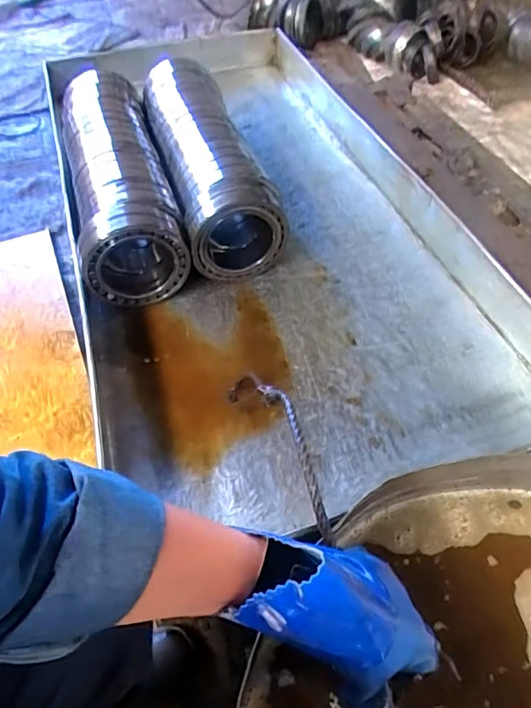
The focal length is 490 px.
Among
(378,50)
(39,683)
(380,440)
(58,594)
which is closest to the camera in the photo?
(58,594)

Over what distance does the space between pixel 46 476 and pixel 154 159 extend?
0.877 meters

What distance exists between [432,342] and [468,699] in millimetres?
536

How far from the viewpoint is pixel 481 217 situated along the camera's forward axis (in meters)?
1.073

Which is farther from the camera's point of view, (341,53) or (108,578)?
(341,53)

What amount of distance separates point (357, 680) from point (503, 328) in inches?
25.02

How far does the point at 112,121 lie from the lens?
1.156 meters

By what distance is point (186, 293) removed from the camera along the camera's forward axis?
3.155 feet

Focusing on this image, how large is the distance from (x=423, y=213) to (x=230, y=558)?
0.808 meters

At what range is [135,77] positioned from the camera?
1464 mm

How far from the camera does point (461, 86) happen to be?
1.422 metres

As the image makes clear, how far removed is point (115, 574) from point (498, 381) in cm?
67.7

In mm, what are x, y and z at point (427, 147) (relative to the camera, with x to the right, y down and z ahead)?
(388, -496, 1175)

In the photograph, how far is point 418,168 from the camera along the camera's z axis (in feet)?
3.552

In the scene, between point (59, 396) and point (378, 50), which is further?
point (378, 50)

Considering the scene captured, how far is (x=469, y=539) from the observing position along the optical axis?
51.7cm

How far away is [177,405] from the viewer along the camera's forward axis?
82.8 cm

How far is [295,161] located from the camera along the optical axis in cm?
116.6

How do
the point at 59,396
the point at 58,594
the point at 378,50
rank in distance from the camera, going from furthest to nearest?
1. the point at 378,50
2. the point at 59,396
3. the point at 58,594

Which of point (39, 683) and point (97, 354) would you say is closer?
point (39, 683)

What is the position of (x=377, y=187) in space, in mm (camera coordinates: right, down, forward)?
(237, -354, 1039)

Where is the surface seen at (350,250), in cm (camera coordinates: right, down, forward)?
(17.1, -21.0, 99.3)

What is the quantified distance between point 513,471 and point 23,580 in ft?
1.487
